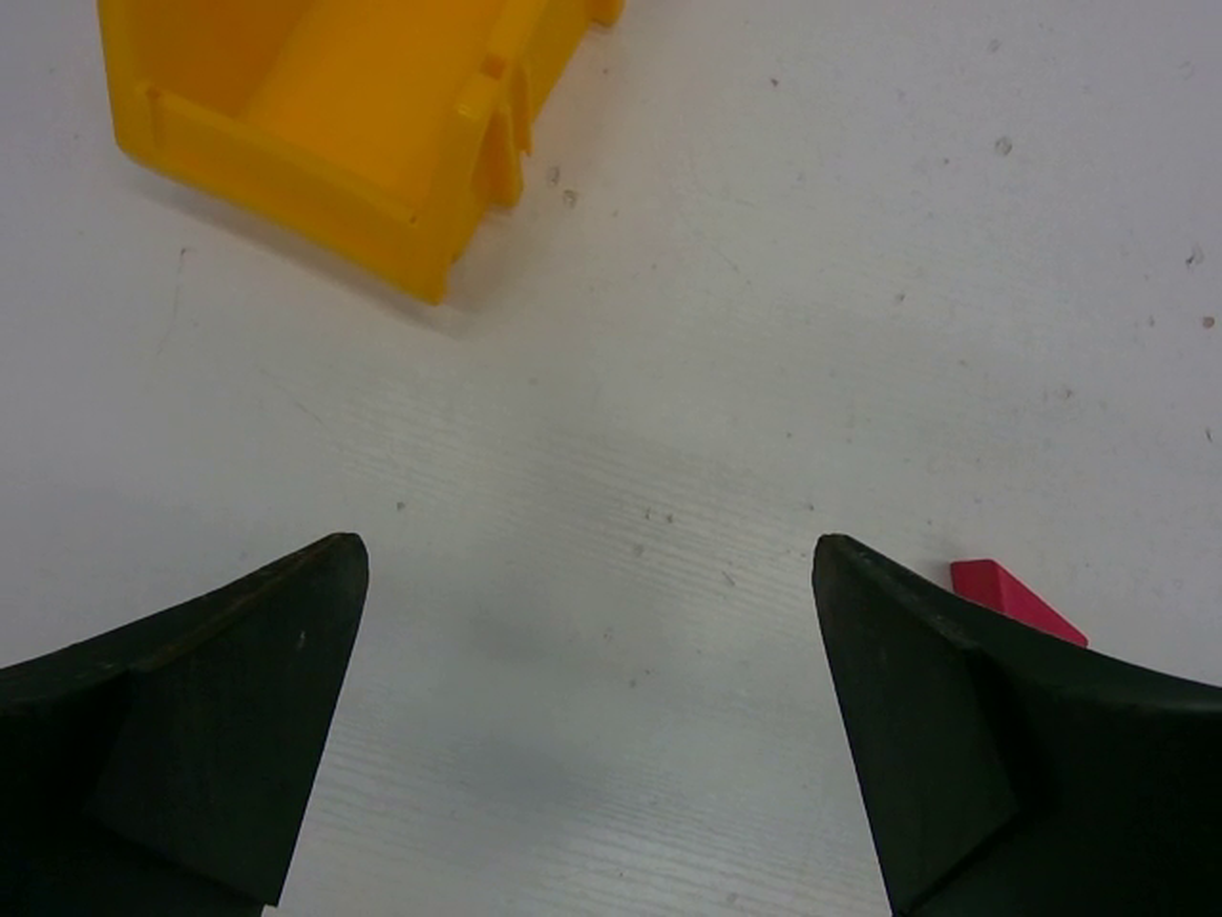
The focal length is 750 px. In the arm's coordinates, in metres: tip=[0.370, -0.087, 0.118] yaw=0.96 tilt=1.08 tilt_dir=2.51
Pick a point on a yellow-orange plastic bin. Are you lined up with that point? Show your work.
Yellow-orange plastic bin: pixel (367, 123)
Going straight down, the gripper lands at: (576, 611)
Gap right in the picture ≈ -0.084 m
Gap up in the picture ≈ 0.183 m
Picture right, in the arm's axes = (cos(yaw), sin(yaw)) = (cos(0.96), sin(0.96)) = (0.574, 0.819)
Picture up, in the arm's axes = (-sin(yaw), cos(yaw)) = (-0.819, 0.574)
Move = gap right · picture right + gap up · picture up = -0.084 · (0.574, 0.819) + 0.183 · (-0.819, 0.574) = (-0.198, 0.036) m
Target = tip + move = (0.370, -0.087) + (-0.198, 0.036) = (0.172, -0.051) m
Length of the move = √((-0.198)² + 0.036²) = 0.201 m
Lined up (within 0.02 m)? 0.201 ≥ 0.02, so no
